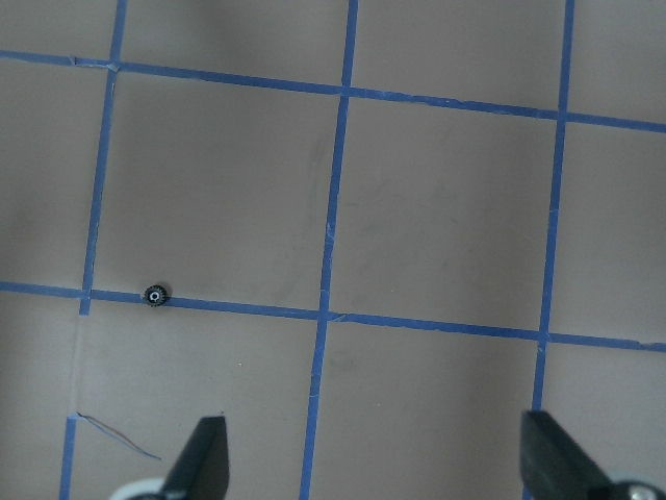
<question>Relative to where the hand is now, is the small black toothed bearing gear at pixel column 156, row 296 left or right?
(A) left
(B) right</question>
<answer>A</answer>
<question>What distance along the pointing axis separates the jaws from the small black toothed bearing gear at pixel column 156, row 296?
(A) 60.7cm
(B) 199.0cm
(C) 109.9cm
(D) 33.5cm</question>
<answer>D</answer>
